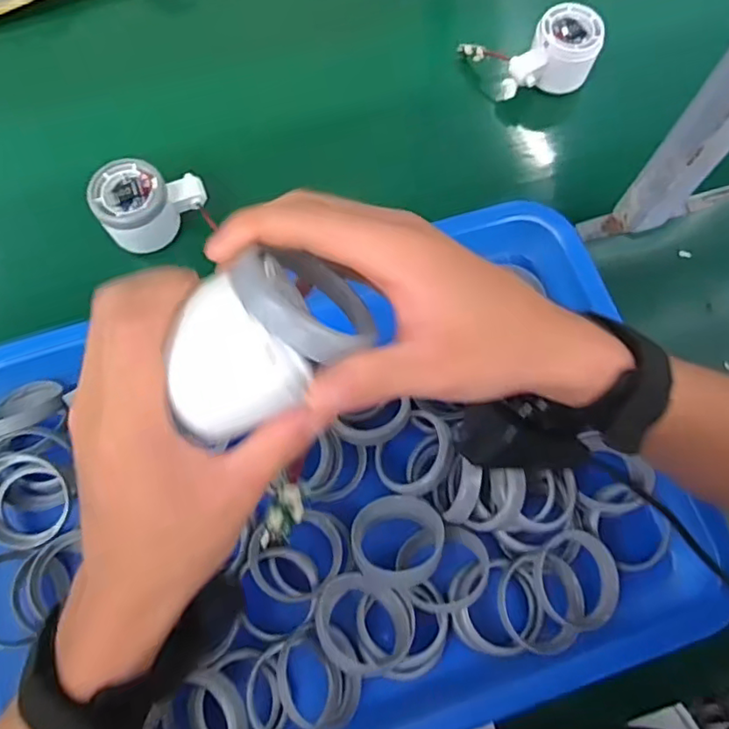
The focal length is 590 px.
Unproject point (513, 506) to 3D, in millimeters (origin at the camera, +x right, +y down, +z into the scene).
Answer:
(94, 90, 374)

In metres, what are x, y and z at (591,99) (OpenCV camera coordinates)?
(0.377, -0.440, 0.985)

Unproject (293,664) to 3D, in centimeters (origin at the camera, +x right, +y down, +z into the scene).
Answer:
(-4.5, 19.3, 38.1)

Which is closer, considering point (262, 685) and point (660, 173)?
point (262, 685)

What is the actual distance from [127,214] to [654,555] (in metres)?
0.458

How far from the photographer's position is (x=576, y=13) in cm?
53.1

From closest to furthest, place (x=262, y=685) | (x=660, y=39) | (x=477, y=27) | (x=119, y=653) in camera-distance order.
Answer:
(x=119, y=653) → (x=262, y=685) → (x=477, y=27) → (x=660, y=39)

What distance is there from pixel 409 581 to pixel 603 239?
32.8 cm

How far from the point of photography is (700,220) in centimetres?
50.4

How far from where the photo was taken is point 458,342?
8.26 inches

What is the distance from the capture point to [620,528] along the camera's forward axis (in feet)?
1.389

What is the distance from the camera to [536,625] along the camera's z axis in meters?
0.384

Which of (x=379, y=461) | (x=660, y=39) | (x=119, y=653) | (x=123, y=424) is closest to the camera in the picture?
(x=123, y=424)

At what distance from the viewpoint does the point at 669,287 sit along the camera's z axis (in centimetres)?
49.2

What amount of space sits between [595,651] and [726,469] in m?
0.154

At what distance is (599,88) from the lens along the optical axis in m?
0.967

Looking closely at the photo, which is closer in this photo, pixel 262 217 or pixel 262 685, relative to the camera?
pixel 262 217

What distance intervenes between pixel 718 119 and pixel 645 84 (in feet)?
2.250

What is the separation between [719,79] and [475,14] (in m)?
0.510

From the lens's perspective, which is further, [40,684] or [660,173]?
[660,173]

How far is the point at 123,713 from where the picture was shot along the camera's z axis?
0.729 ft

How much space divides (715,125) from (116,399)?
1.270 feet

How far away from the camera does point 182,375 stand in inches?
8.11
